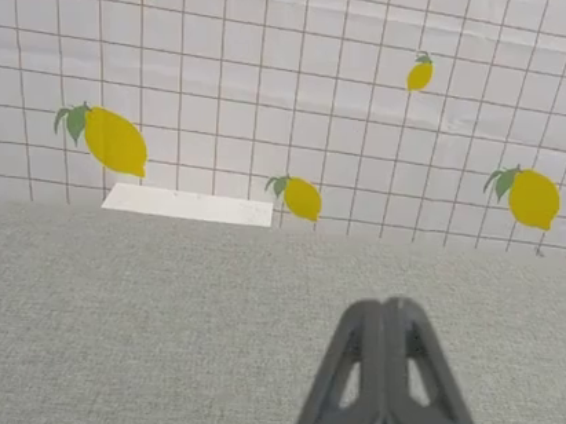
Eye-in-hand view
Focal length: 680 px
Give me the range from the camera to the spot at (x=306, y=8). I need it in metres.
~0.880m
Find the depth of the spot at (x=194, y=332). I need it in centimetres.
~33.9cm
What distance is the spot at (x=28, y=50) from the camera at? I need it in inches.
~36.1in
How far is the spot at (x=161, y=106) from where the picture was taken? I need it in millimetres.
~945mm
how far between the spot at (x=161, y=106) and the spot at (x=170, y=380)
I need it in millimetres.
~684mm
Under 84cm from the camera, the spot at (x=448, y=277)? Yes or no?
yes
